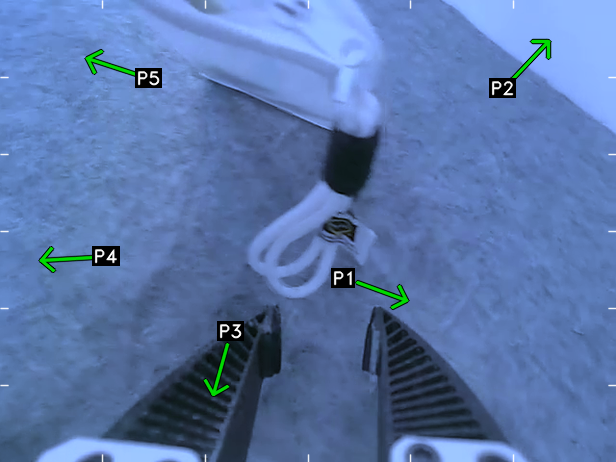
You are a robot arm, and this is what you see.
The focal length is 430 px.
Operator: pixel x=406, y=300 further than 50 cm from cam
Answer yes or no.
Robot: no
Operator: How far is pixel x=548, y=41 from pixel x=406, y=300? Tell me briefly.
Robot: Measured point to point, pixel x=548, y=41 and pixel x=406, y=300 are 27.4 cm apart.
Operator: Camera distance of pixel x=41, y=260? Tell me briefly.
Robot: Measured from the camera, pixel x=41, y=260 is 22.9 cm away.
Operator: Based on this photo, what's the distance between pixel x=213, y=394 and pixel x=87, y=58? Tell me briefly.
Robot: The segment joining pixel x=213, y=394 and pixel x=87, y=58 has a length of 29.6 cm.
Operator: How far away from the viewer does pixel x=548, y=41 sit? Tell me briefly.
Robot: The z-distance from the camera to pixel x=548, y=41 is 37.0 cm.
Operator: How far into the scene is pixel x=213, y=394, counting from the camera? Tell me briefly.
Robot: From where the picture was taken, pixel x=213, y=394 is about 9.1 cm away.
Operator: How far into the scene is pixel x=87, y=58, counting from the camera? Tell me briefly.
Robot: The z-distance from the camera to pixel x=87, y=58 is 30.3 cm.
